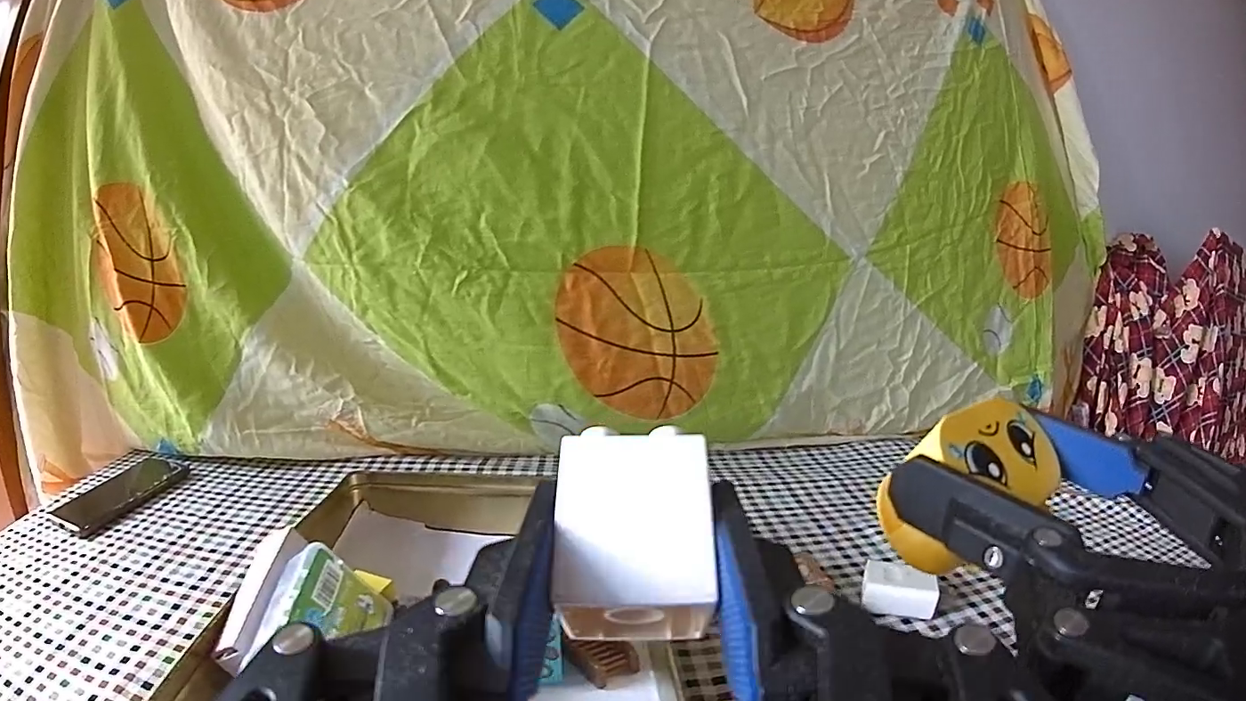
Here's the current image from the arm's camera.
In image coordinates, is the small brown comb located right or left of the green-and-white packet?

right

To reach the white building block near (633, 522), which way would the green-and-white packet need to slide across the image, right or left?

right

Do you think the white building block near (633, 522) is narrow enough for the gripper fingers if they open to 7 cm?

yes

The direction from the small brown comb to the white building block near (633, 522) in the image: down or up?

up

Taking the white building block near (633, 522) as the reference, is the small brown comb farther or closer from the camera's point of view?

farther

